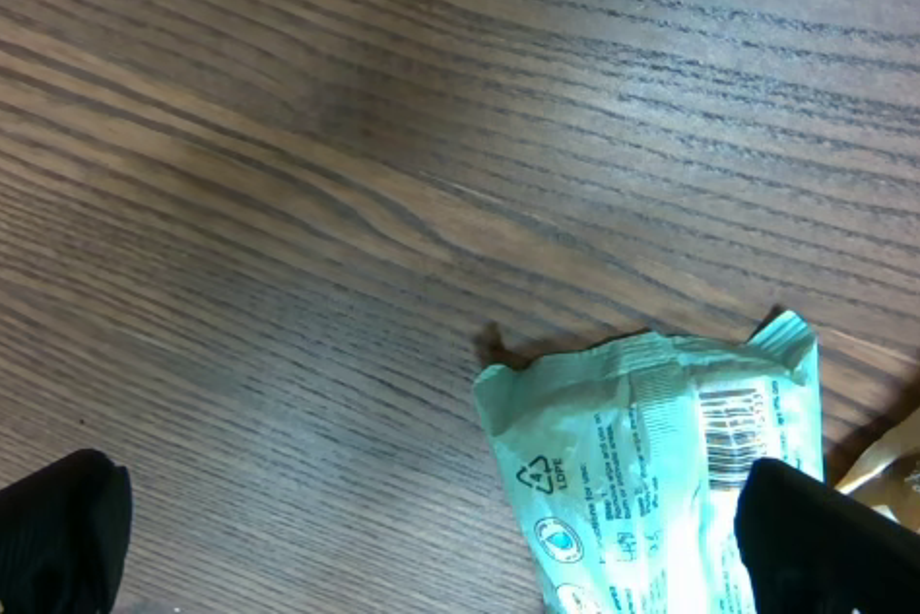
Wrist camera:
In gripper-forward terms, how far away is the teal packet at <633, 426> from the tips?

0.044 metres

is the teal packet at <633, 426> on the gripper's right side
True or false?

true

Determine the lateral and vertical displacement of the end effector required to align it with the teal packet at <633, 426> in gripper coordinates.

right 0.050 metres, then down 0.026 metres

